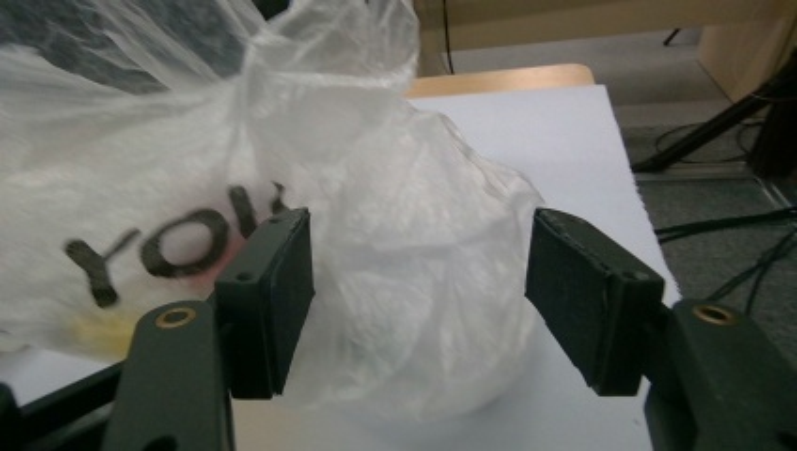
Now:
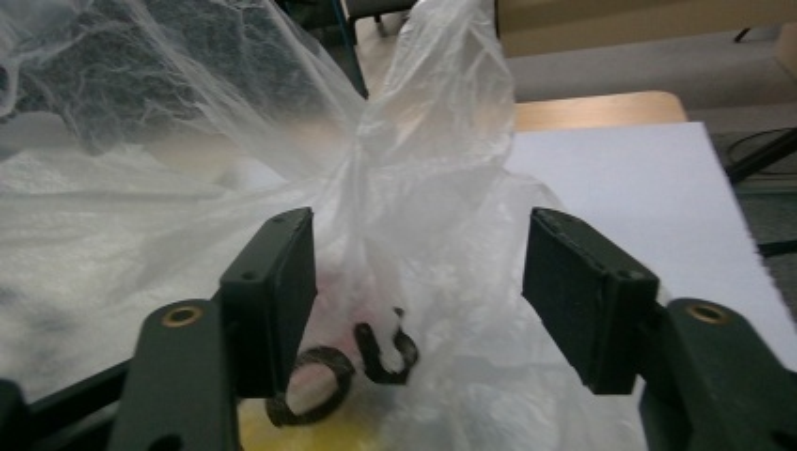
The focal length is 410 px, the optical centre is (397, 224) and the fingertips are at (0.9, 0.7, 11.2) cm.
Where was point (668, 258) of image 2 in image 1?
[563, 192]
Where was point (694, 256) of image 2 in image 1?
[584, 191]
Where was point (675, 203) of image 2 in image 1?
[574, 150]
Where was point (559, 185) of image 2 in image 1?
[475, 137]
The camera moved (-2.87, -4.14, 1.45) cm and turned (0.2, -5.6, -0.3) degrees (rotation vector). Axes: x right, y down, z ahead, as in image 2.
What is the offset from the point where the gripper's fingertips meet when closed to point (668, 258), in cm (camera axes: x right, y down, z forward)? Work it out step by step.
In image 1: (563, 192)
Lens distortion: small
With the camera's turn undone = (563, 192) rotated by (-0.2, 5.6, 0.3) degrees = (612, 193)
Parallax in y = 193 − 258 = -65 px
Pixels from centre = 193 − 224 = -31 px
Depth = (focal length × move down − pixels from centre × move ahead) ÷ parallax = (410 × (-4.14) − (-31) × 1.45) ÷ (-65) = (-1697.4 − (-44.95)) ÷ (-65) = -1652.45 ÷ (-65) = 25.4 cm
Right of the camera = (x − centre x) × depth ÷ focal length = (668 − 397) × 25.4 ÷ 410 = 16.8 cm
Down from the camera = (y − centre y) × depth ÷ focal length = (258 − 224) × 25.4 ÷ 410 = 2.1 cm
Offset = (right, down, depth) − fingertips = (16.8, 2.1, 25.4) − (0.9, 0.7, 11.2) = (15.9, 1.4, 14.2) cm
Would the fingertips close on that exact spot? no
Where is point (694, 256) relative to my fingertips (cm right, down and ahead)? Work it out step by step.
In image 1: (584, 191)
Lens distortion: small
With the camera's turn undone = (584, 191) rotated by (-0.2, 5.6, 0.3) degrees = (635, 192)
Parallax in y = 192 − 256 = -64 px
Pixels from centre = 192 − 224 = -32 px
Depth = (focal length × move down − pixels from centre × move ahead) ÷ parallax = (410 × (-4.14) − (-32) × 1.45) ÷ (-64) = (-1697.4 − (-46.4)) ÷ (-64) = -1651 ÷ (-64) = 25.8 cm
Right of the camera ≈ 18.9 cm
Down from the camera ≈ 2.0 cm
Offset = (right, down, depth) − fingertips = (18.9, 2.0, 25.8) − (0.9, 0.7, 11.2) = (18.0, 1.3, 14.6) cm
Would the fingertips close on that exact spot? no
